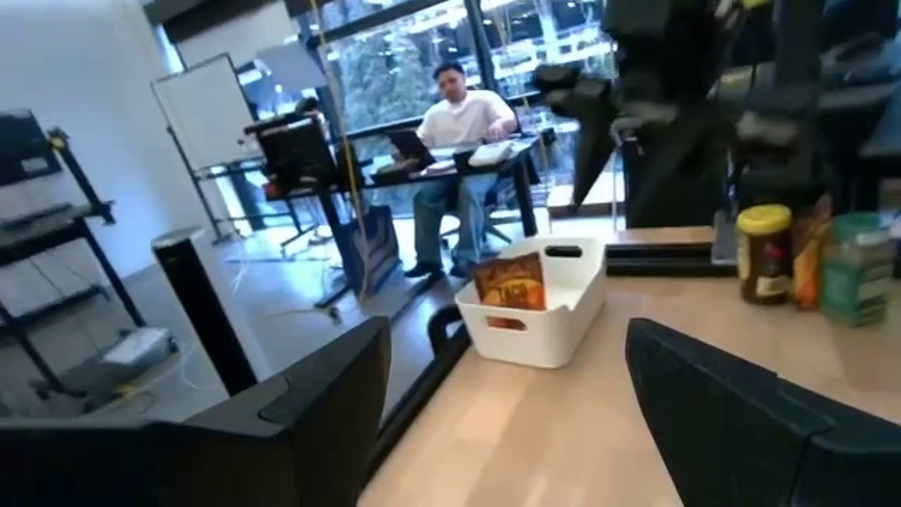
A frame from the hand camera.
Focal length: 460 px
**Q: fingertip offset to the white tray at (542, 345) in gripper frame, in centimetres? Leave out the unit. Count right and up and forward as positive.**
(8.6, -20.7, 34.5)

